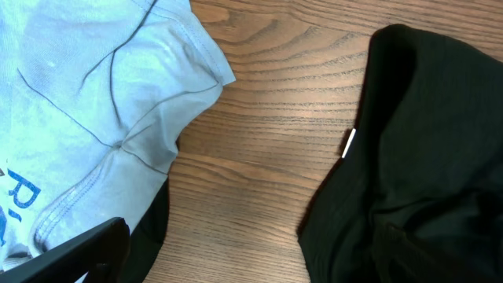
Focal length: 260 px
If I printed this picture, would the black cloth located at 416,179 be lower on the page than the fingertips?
No.
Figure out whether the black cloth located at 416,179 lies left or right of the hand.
Right, as far as I can tell.
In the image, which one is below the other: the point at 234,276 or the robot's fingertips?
In the image, the point at 234,276 is below the robot's fingertips.
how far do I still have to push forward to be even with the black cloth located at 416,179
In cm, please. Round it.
10 cm more.
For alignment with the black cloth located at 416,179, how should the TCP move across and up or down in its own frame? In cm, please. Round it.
The gripper should go 13 cm to the right and 4 cm down.
